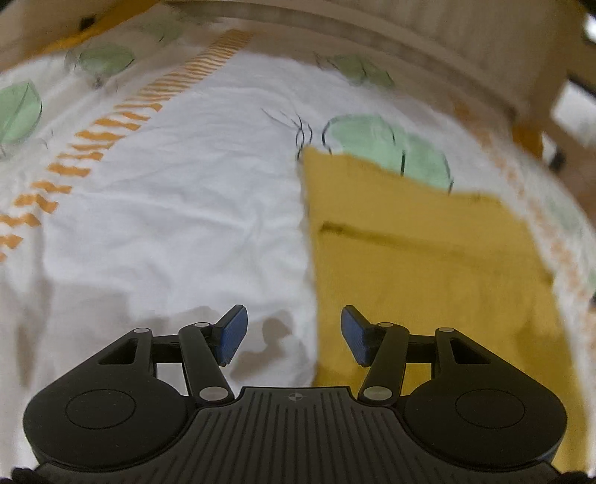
Estimate the real-world distance between the spot at pixel 116,156 and the spot at pixel 479,232.
45.3 cm
Tell me how far into the scene the spot at pixel 374,213 sits, measured from the camera.
27.9 cm
Under 57 cm from the camera, the spot at pixel 479,232? (Y/N)
Y
how much further back is the spot at pixel 222,26 compared to the spot at pixel 237,274
49.2 cm
How far back from the spot at pixel 116,156 is the spot at pixel 374,137 along the optical axis?
14.7 cm
